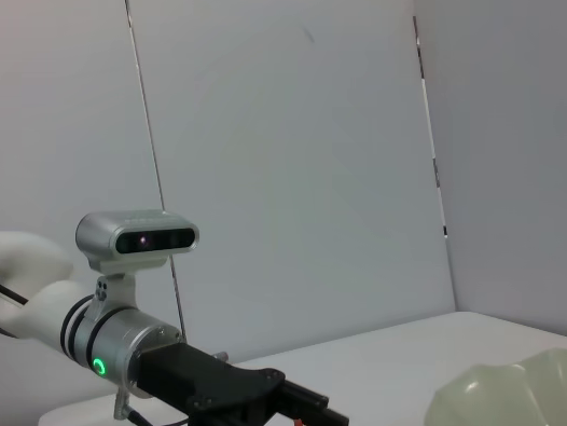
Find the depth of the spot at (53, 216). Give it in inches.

About 31.1 inches

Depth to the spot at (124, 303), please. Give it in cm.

About 50.7 centimetres

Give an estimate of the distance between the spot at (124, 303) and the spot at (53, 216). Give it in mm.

About 329 millimetres

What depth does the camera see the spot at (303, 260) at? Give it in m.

About 0.897 metres

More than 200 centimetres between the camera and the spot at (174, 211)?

No

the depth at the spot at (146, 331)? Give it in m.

About 0.474 metres

